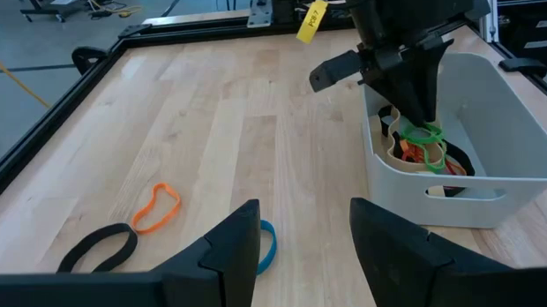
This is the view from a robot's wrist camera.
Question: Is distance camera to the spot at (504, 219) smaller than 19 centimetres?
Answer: no

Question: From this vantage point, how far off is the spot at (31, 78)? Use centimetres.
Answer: Looks like 244.3 centimetres.

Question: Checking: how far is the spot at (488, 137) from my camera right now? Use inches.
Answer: About 11.9 inches from the camera.

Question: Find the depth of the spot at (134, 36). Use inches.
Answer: Roughly 25.2 inches from the viewpoint.

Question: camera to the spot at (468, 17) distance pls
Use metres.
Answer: Maybe 0.255 metres.

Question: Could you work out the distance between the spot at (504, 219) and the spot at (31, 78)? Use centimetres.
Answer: ~323.5 centimetres

